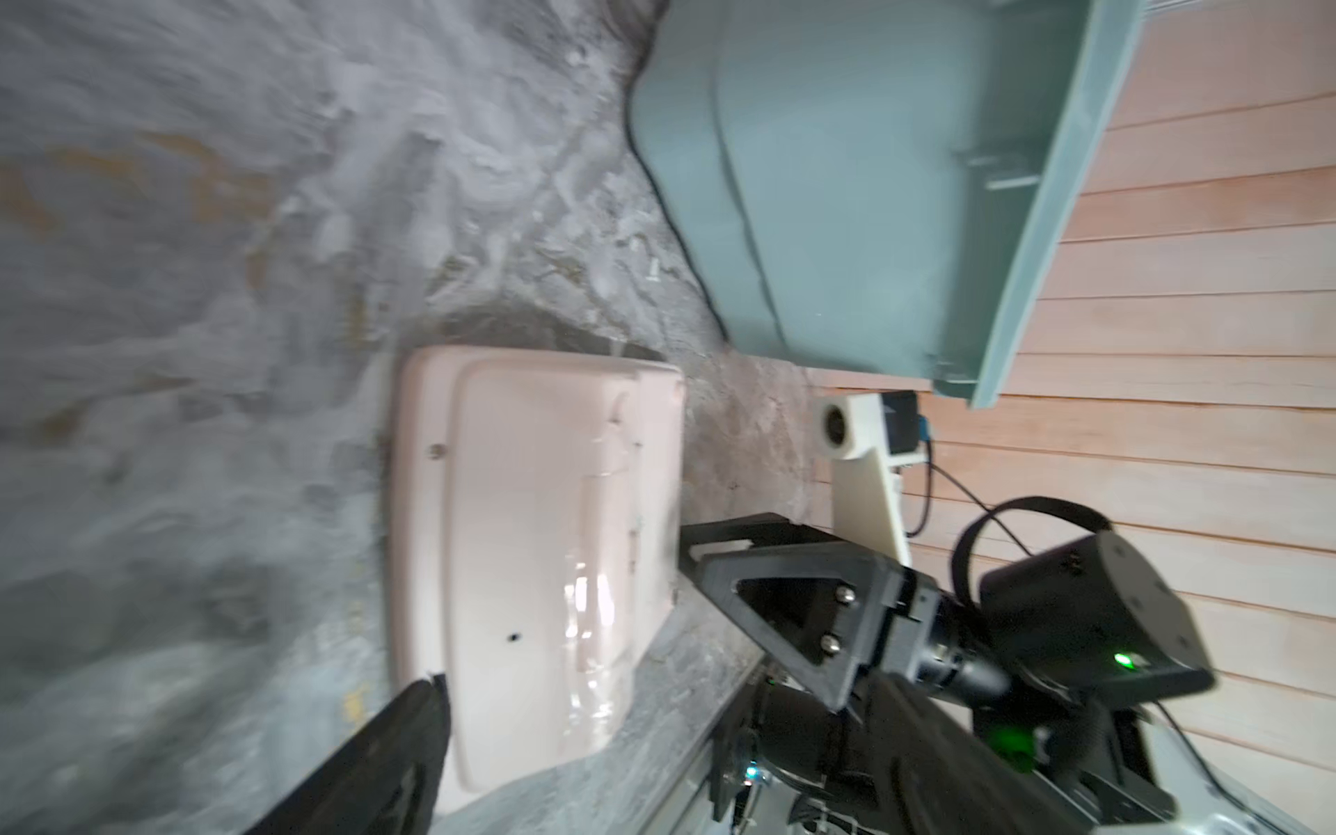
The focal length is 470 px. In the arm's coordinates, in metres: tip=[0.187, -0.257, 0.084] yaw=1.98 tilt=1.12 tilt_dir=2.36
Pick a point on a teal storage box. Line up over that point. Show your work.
Teal storage box: pixel (865, 143)
Spot straight below the gripper: (478, 629)
Offset right in the image ≈ 0.088 m
Offset up in the image ≈ 0.124 m
Image right, in the arm's axes = (cos(yaw), sin(yaw)) = (cos(1.98), sin(1.98)) = (-0.398, 0.917)
Image up, in the arm's axes = (-sin(yaw), cos(yaw)) = (-0.917, -0.398)
Move = offset right * image right + offset up * image up = 0.088 * (-0.398, 0.917) + 0.124 * (-0.917, -0.398) = (-0.149, 0.031) m
Goal = tip + move = (0.187, -0.257) + (-0.149, 0.031) = (0.038, -0.226) m
Distance to move = sqrt((-0.149)^2 + 0.031^2) = 0.152 m
Already lined up (within 0.02 m)? 0.152 >= 0.02, so no
